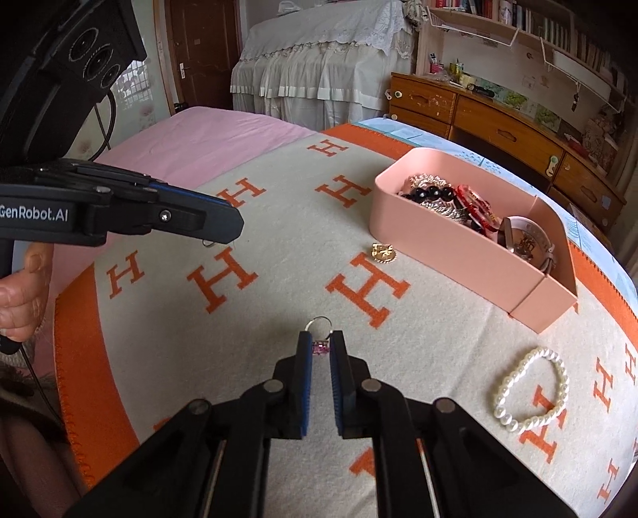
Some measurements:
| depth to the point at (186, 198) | 9.2 centimetres |
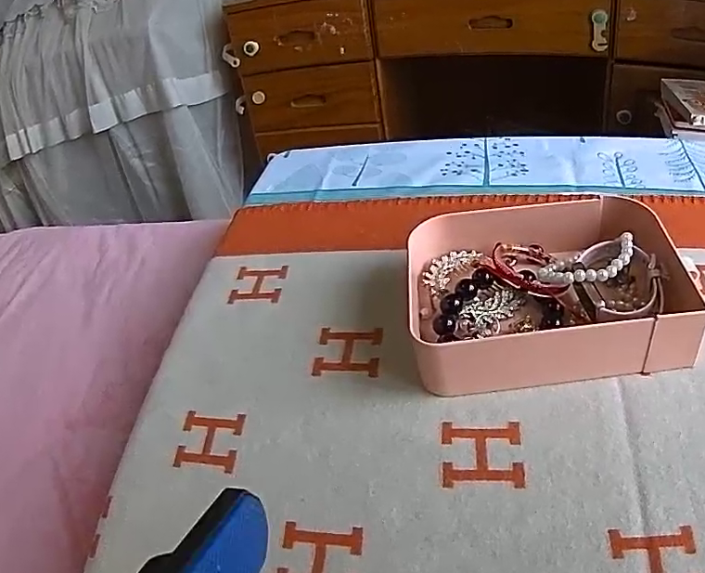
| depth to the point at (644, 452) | 27.3 centimetres |
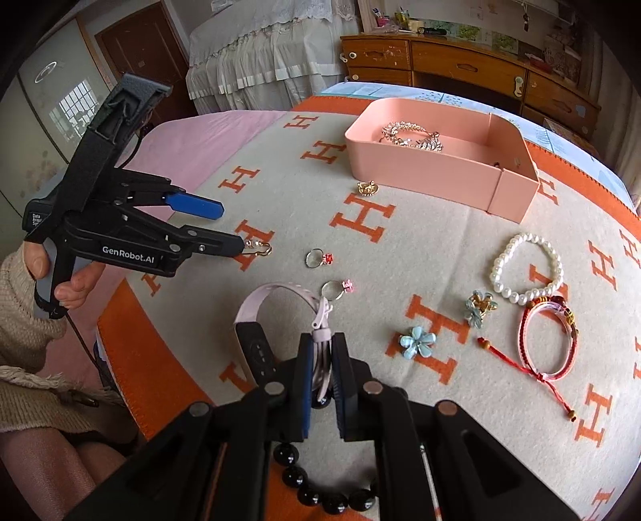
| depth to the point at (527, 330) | 12.2 centimetres |
